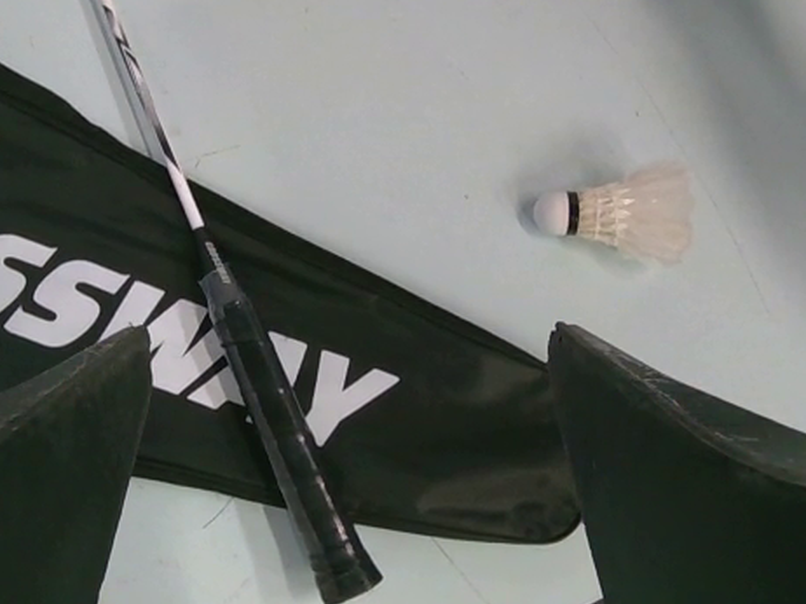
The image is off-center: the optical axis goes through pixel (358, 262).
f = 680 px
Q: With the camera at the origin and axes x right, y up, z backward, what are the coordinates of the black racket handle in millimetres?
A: [-6, -145, -318]
